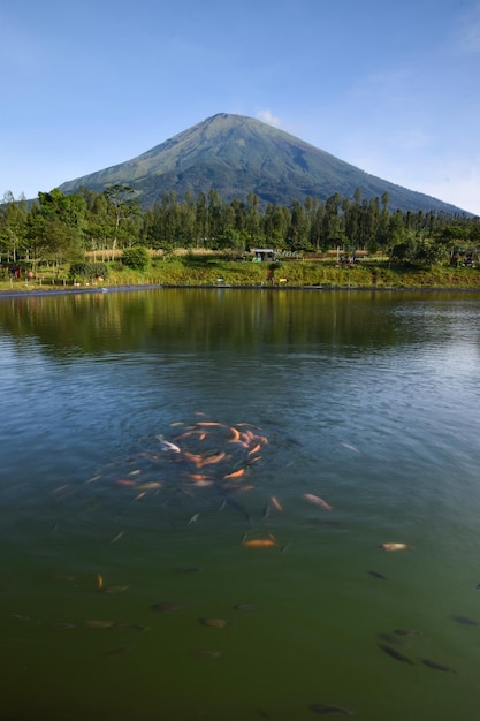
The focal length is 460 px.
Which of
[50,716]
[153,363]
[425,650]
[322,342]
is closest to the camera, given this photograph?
[50,716]

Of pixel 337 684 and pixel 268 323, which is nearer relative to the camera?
pixel 337 684

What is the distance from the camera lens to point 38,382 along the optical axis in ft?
49.1

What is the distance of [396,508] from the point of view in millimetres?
7301

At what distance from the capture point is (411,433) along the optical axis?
10.5m

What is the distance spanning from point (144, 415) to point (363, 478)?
229 inches

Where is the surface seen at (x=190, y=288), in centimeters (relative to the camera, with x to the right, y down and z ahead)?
(-816, -1186, 7631)

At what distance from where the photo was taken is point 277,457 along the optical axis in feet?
29.9

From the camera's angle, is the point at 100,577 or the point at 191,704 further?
the point at 100,577

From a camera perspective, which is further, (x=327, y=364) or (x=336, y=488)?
(x=327, y=364)

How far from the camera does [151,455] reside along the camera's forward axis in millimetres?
9070

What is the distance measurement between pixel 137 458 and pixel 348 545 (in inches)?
172

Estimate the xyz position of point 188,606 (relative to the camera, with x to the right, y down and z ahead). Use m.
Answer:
(-0.57, 2.73, 5.13)

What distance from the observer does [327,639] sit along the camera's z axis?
4.73m

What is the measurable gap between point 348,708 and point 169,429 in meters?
7.31

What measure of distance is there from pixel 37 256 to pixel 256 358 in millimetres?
63530

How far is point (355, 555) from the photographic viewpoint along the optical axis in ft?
20.0

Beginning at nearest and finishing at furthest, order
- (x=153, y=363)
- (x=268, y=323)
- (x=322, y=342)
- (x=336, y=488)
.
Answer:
(x=336, y=488) < (x=153, y=363) < (x=322, y=342) < (x=268, y=323)

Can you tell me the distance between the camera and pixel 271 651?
14.9 feet

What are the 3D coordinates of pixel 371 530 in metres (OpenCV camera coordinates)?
(1.90, 2.46, 6.70)

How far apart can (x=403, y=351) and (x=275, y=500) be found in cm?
1531

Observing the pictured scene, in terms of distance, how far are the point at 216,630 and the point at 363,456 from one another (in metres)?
5.26

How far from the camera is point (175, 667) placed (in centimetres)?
434
